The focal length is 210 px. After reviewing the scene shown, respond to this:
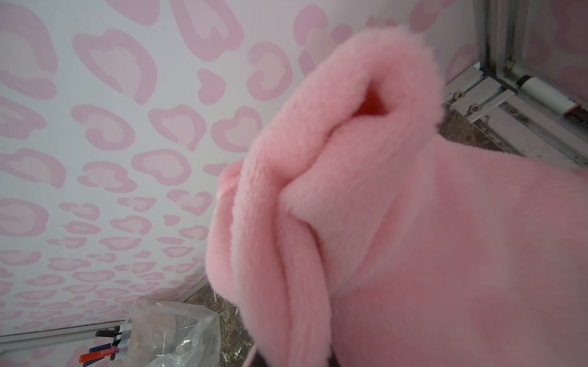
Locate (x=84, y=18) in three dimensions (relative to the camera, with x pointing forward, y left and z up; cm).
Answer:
(16.7, 16.9, 12.6)

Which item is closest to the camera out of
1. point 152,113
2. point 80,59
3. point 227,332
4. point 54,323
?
point 80,59

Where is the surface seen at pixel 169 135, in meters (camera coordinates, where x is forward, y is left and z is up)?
(0.263, 0.156, 0.058)

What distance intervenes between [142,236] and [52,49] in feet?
1.05

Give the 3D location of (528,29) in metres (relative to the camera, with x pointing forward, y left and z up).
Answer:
(0.235, -0.271, 0.166)

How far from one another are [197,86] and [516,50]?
0.39 metres

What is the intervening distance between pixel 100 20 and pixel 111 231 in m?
0.34

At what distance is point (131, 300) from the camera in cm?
62.8

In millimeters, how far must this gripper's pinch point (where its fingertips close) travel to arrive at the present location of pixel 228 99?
224

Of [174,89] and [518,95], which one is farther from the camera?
[518,95]

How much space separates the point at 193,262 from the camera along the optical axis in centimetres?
55.0

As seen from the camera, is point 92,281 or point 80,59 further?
point 92,281

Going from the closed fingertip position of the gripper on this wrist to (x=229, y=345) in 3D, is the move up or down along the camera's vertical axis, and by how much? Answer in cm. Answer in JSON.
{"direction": "down", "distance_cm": 28.3}

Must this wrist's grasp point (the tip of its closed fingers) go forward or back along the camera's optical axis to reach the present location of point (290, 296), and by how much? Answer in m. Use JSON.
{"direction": "back", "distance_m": 0.033}

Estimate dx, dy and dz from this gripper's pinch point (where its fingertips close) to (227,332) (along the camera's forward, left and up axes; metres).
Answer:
(0.378, 0.149, -0.267)

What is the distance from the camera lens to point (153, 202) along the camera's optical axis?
34.5 centimetres

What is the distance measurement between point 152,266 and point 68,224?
0.21m

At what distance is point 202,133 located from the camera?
27.2 centimetres

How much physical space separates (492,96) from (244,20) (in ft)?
1.06

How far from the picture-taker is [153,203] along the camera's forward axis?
1.140ft

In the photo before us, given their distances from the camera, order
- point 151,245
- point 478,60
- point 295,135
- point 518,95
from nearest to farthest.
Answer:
point 295,135
point 518,95
point 478,60
point 151,245

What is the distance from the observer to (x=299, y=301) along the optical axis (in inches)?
2.41

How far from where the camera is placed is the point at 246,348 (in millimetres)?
421

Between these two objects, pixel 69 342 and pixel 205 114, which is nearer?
pixel 205 114

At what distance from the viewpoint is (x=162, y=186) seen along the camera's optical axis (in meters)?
0.32

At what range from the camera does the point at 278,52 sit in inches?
8.77

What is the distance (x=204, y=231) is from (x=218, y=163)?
20.2cm
